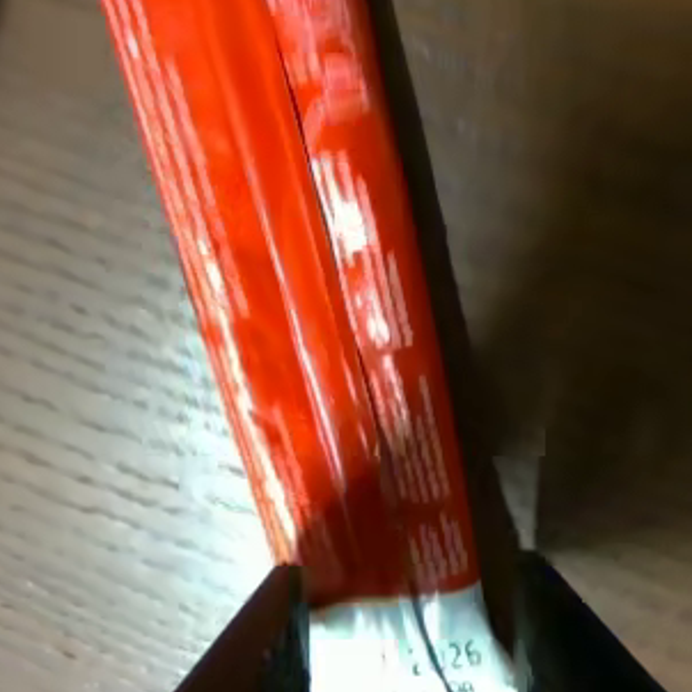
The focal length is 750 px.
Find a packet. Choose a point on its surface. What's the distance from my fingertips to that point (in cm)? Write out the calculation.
Where the fingertips would meet: at (390, 625), depth: about 9.5 cm
Packet: at (239, 19), depth: about 7.7 cm
Forward = object depth - fingertip depth = 7.7 - 9.5 = -1.8 cm
Right of the fingertips: about -1.6 cm
Down from the fingertips: about -7.0 cm
Total distance = sqrt(forward^2 + right^2 + down^2) = sqrt((-1.8)^2 + (-1.6)^2 + (-7.0)^2) = 7.4 cm
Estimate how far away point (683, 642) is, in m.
0.10
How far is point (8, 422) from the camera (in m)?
0.11
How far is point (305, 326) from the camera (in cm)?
8.5
